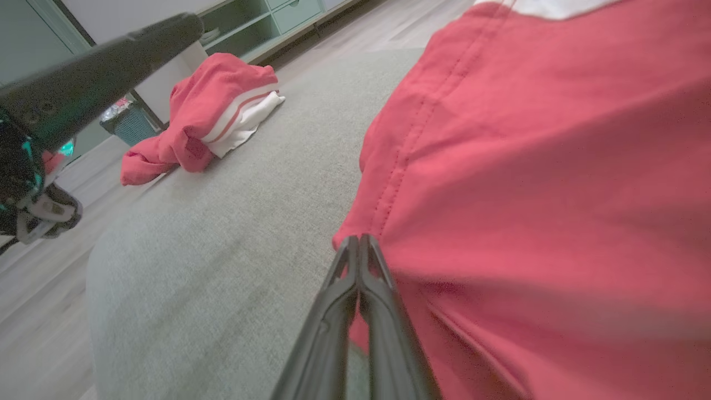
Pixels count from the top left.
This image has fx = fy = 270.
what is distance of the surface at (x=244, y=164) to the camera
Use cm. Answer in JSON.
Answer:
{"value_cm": 25.7}
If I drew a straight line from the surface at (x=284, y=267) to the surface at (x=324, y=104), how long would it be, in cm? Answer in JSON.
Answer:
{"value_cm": 20.4}
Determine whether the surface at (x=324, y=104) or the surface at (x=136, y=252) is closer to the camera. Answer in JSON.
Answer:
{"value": "surface at (x=136, y=252)"}
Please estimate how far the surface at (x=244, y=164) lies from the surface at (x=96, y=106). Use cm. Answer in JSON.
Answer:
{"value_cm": 15.6}
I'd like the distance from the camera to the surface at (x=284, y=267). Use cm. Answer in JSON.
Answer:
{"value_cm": 15.3}
